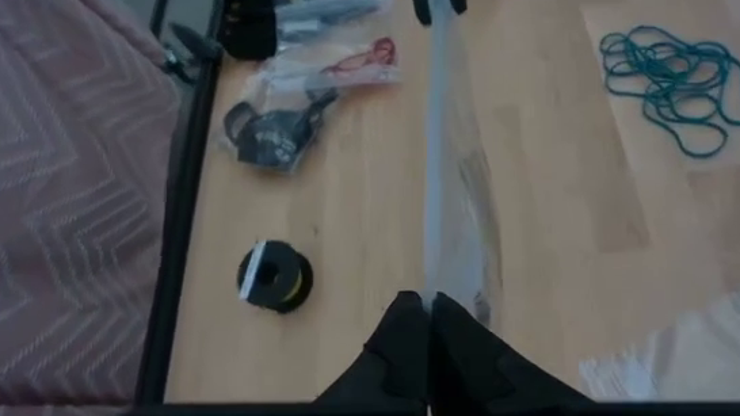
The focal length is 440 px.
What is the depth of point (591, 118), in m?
0.430
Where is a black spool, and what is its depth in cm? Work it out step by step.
Position in the image: (277, 275)
Endpoints: (240, 265), (313, 286)
Size in the image = √((313 - 240)² + (286 - 265)²) = 76 px
Actual size ≈ 7.5 cm
Depth = focal length × actual size / size in the image = 440 × 7.5 / 76 = 43.4 cm
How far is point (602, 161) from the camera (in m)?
0.409
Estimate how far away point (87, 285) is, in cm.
106.5
